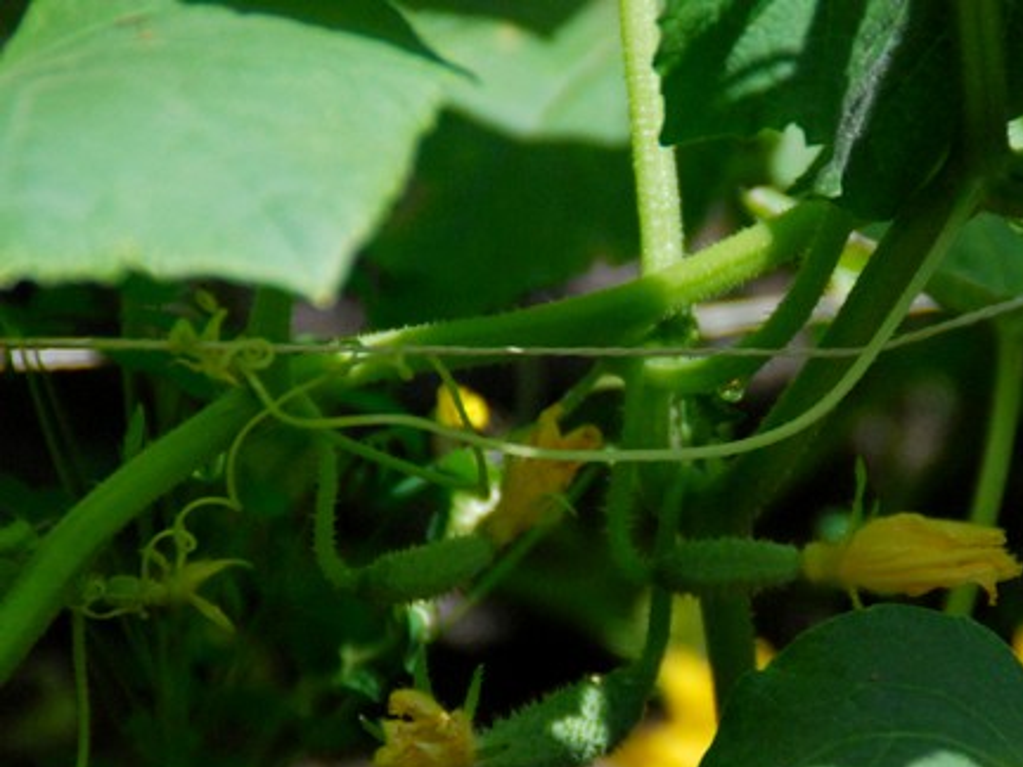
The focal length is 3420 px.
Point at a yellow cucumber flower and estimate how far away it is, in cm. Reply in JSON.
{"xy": [912, 557], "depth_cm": 56.5}
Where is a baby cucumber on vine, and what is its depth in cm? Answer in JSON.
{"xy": [564, 727], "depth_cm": 55.6}
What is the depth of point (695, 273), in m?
0.575
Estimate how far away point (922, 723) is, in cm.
54.0
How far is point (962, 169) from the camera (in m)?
0.569
